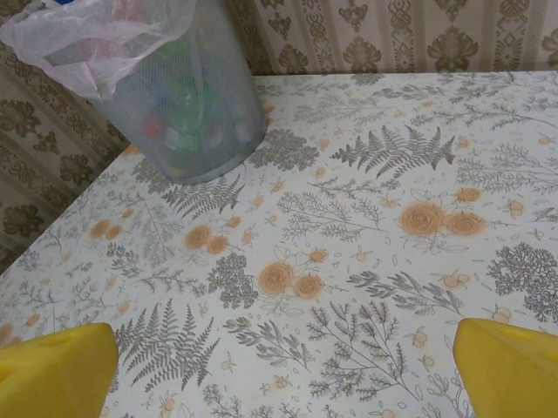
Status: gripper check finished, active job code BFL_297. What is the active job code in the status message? The active job code is BFL_297.
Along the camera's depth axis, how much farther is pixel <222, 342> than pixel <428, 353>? Roughly 0.075 m
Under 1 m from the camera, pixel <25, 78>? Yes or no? Yes
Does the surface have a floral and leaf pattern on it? Yes, it is printed with flowers and leaves.
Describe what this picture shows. A mesh bin lined with a translucent plastic bag stands on a white surface printed with plants, with patterned wallpaper behind and yellow gripper fingers at the lower edges.
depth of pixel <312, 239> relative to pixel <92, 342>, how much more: Roughly 0.318 m
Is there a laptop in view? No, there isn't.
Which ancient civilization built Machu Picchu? The Inca civilization built Machu Picchu.
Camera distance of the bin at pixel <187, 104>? Roughly 0.444 m
